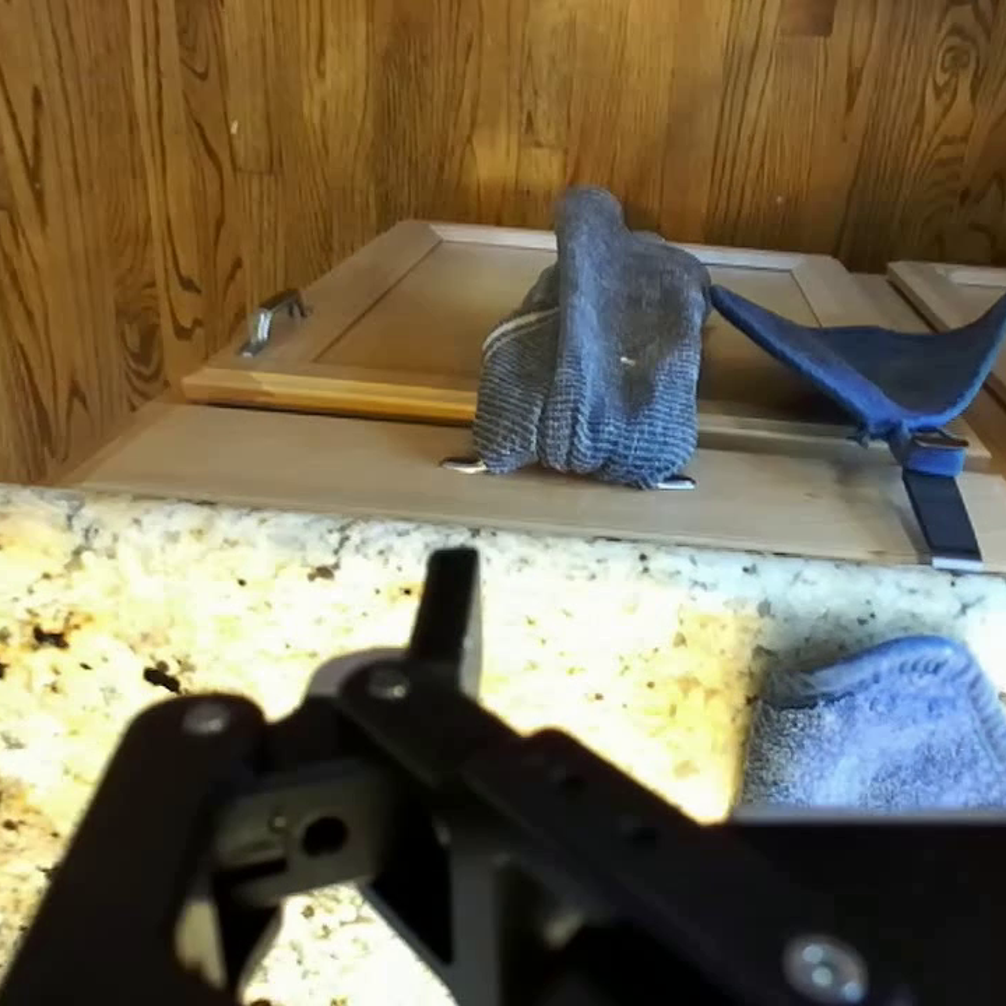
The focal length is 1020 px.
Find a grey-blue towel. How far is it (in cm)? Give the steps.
Position in the image: (593, 348)
Opposite edges: (499, 324), (703, 347)
Size in the image = √((703 − 499)² + (347 − 324)²) = 205 px
Actual size ≈ 11.6 cm
Distance from the camera = focal length × actual size / size in the image = 1020 × 11.6 / 205 = 57.7 cm
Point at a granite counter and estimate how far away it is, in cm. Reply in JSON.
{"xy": [133, 601], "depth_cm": 41.9}
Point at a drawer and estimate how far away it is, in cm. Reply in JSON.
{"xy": [329, 461], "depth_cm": 51.2}
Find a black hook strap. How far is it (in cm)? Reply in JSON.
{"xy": [941, 519], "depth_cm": 46.1}
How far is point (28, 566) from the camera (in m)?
0.417
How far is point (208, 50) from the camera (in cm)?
122.5
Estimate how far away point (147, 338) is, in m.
1.384
